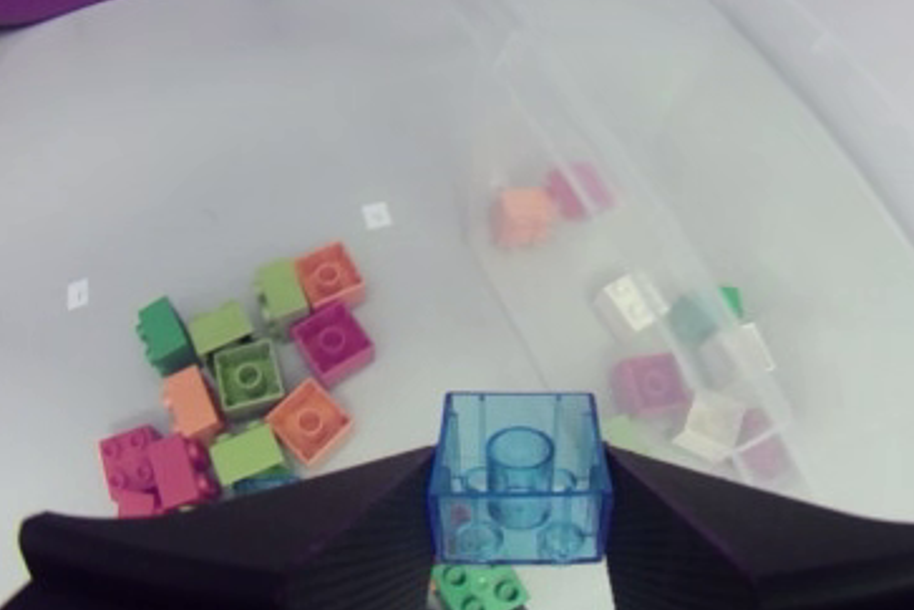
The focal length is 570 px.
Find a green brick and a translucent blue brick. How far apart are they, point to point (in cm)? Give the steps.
Green brick: at (167, 349), depth ~ 23.9 cm
Translucent blue brick: at (519, 487), depth ~ 9.8 cm
Offset in the image plane ~ 17.4 cm
Depth offset = 23.9 - 9.8 = 14.1 cm
Distance = sqrt(offset in the image plane**2 + depth offset**2) = sqrt(17.4**2 + 14.1**2) = 22.4 cm
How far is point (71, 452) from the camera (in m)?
0.226
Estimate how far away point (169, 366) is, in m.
0.245
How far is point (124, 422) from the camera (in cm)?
24.3
